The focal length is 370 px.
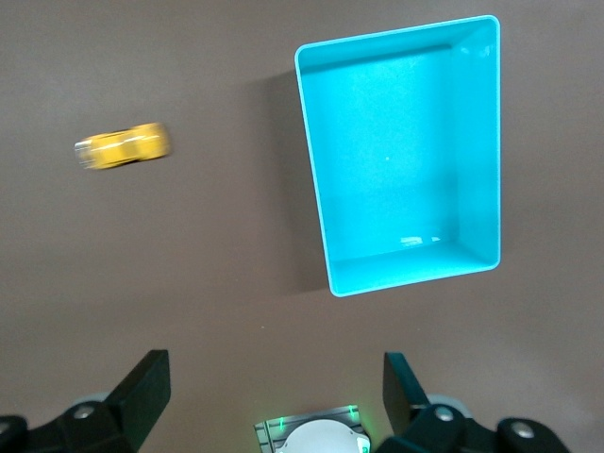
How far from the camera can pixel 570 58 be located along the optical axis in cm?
52.9

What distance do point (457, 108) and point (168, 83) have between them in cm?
41.6

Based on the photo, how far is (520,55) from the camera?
0.524 m

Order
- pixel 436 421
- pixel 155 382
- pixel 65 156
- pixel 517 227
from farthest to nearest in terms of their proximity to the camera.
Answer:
pixel 517 227, pixel 65 156, pixel 155 382, pixel 436 421

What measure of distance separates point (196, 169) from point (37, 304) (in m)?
0.342

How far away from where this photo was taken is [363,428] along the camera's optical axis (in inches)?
26.90

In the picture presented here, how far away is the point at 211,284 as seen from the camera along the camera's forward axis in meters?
0.588

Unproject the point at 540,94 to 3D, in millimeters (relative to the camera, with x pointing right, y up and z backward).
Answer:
(352, 199, -540)

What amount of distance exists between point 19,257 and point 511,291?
80.0cm

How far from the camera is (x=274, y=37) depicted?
19.63 inches

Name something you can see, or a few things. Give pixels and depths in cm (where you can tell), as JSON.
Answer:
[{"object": "car", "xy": [124, 147], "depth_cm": 51.7}, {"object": "bin", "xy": [319, 188]}]

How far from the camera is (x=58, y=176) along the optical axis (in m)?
0.530

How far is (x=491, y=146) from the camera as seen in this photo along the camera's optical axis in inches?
18.93

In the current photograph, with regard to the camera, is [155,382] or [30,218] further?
[30,218]

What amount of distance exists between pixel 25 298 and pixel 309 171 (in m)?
0.492

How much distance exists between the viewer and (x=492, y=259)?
498 millimetres

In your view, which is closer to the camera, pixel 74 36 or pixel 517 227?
pixel 74 36

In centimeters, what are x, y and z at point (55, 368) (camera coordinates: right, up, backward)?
(-42.1, -23.7, -61.1)
